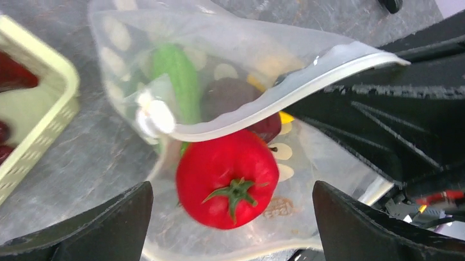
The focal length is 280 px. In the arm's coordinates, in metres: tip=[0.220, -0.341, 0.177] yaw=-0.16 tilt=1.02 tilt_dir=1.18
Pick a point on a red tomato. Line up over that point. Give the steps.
Red tomato: pixel (227, 176)
Where the gripper would land: (216, 187)
Error right in the picture ≈ 0.006 m
Error up in the picture ≈ 0.007 m
Picture right, in the arm's axes = (cos(yaw), sin(yaw)) = (cos(-0.16), sin(-0.16)) = (0.987, -0.159)
Picture up, in the arm's axes = (-sin(yaw), cos(yaw)) = (0.159, 0.987)
Move = error right * picture right + error up * picture up = 0.006 * (0.987, -0.159) + 0.007 * (0.159, 0.987) = (0.007, 0.006) m
Goal = tip + move = (0.220, -0.341) + (0.007, 0.006) = (0.227, -0.335) m
Length of the move = sqrt(0.007^2 + 0.006^2) = 0.009 m
Lined up before the move (within 0.02 m)? 0.009 < 0.02, so yes
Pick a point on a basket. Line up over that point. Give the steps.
Basket: pixel (38, 109)
Where the gripper would land: (216, 187)
Error right in the picture ≈ -0.135 m
Error up in the picture ≈ 0.071 m
Picture right, in the arm's axes = (cos(yaw), sin(yaw)) = (cos(-0.16), sin(-0.16)) = (0.987, -0.159)
Picture up, in the arm's axes = (-sin(yaw), cos(yaw)) = (0.159, 0.987)
Move = error right * picture right + error up * picture up = -0.135 * (0.987, -0.159) + 0.071 * (0.159, 0.987) = (-0.122, 0.092) m
Goal = tip + move = (0.220, -0.341) + (-0.122, 0.092) = (0.098, -0.249) m
Length of the move = sqrt((-0.122)^2 + 0.092^2) = 0.153 m
Lined up before the move (within 0.02 m)? 0.153 >= 0.02, so no
